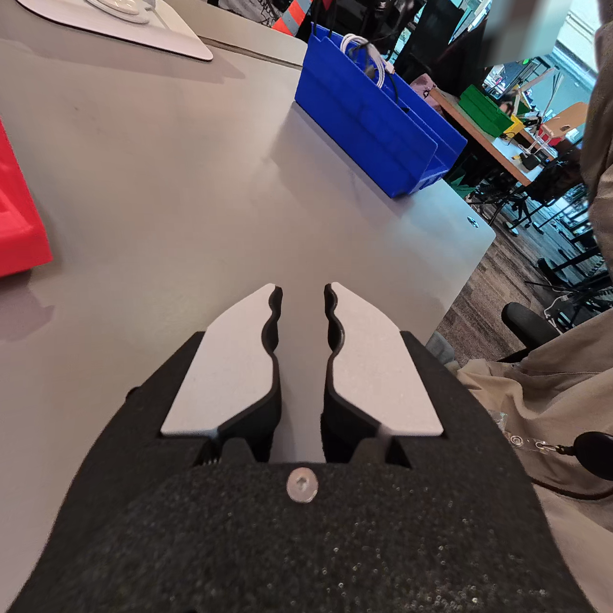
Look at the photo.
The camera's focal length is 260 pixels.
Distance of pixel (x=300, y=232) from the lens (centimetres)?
Approx. 29.3 centimeters

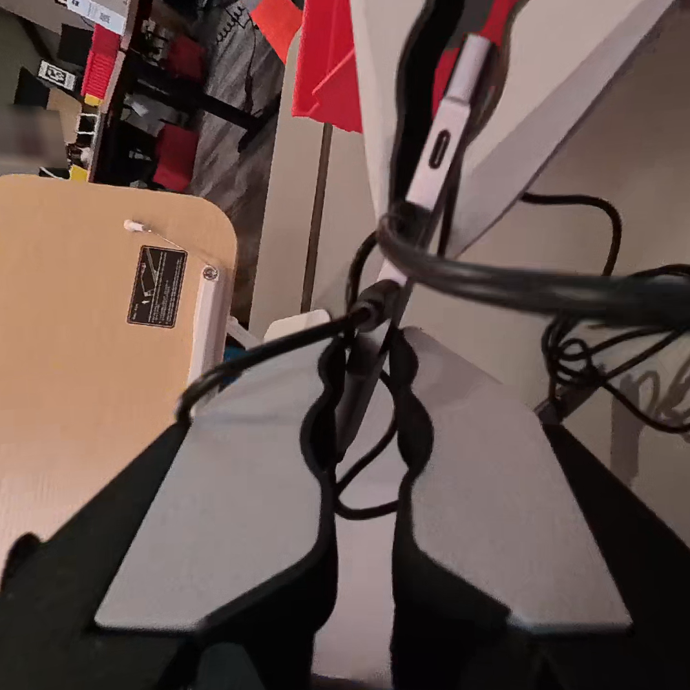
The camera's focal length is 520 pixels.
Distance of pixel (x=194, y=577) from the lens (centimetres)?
Approx. 6.7 centimeters

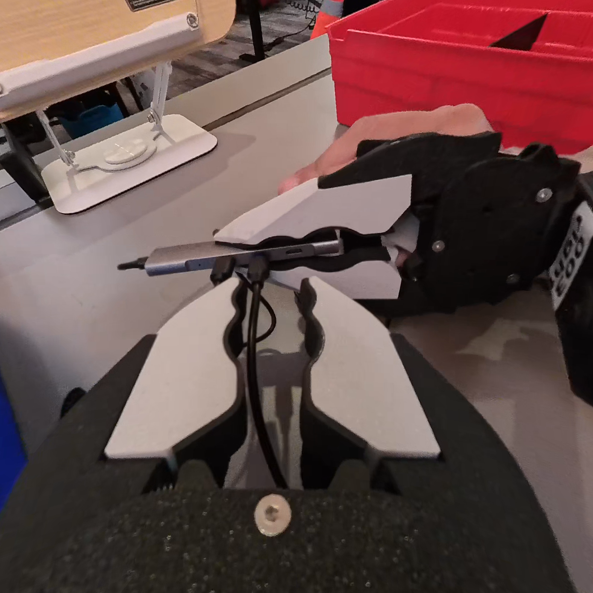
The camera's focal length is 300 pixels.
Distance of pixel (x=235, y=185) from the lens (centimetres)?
Approx. 35.7 centimeters

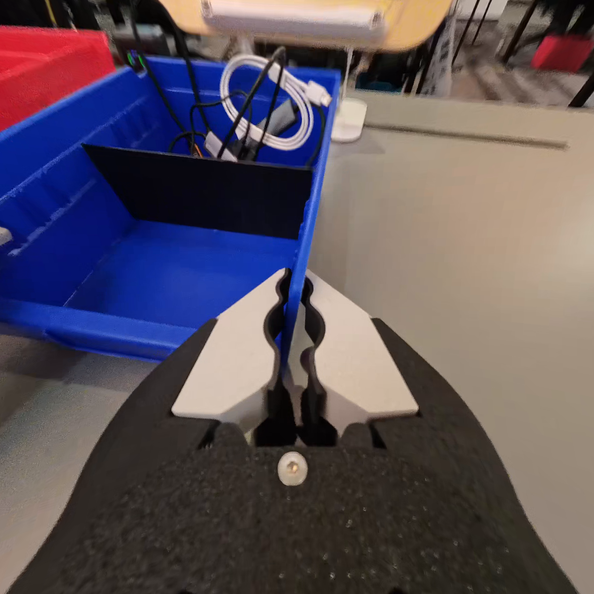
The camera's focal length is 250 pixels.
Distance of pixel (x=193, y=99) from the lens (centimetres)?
Approx. 28.3 centimeters

